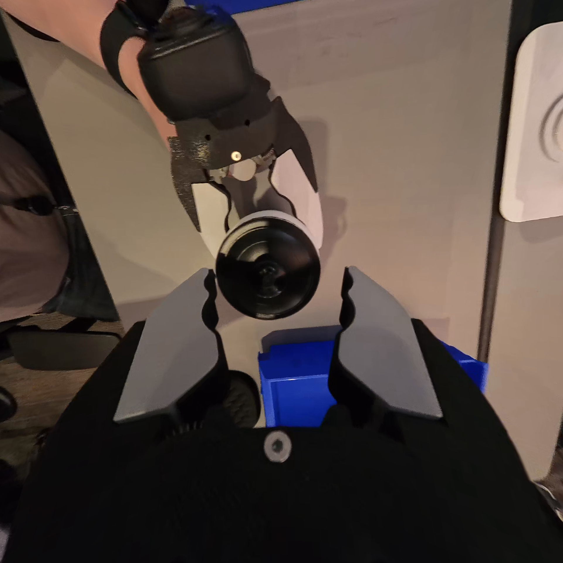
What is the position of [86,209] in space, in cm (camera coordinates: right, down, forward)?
(-27.1, -10.0, 32.7)

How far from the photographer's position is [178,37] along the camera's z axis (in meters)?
0.087

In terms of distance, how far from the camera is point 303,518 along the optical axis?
41mm

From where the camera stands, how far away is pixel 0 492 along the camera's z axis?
4.342 feet

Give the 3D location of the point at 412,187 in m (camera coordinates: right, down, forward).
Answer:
(0.183, -0.132, 0.330)

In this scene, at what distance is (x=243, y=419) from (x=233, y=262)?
0.379 metres

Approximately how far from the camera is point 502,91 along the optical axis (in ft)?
0.986

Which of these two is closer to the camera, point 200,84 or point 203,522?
point 203,522

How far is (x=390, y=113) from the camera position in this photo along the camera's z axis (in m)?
0.304

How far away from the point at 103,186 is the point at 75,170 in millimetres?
37

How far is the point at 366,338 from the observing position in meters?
0.082

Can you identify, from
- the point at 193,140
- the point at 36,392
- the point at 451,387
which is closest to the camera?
the point at 451,387

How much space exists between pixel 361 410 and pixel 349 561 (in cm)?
3.4

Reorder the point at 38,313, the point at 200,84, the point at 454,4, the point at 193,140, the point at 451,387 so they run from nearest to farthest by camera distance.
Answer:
the point at 451,387
the point at 200,84
the point at 193,140
the point at 454,4
the point at 38,313

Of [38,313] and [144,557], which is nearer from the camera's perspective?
[144,557]

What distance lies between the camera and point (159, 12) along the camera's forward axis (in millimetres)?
262

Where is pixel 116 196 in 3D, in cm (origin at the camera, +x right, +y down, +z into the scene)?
(-22.6, -11.7, 32.3)

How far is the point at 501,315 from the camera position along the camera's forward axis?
391mm

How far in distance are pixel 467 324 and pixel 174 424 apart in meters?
0.477

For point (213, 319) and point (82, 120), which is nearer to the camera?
point (213, 319)

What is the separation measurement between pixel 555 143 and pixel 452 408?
45.6cm

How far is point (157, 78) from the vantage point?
92 mm

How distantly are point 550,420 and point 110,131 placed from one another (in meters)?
0.885
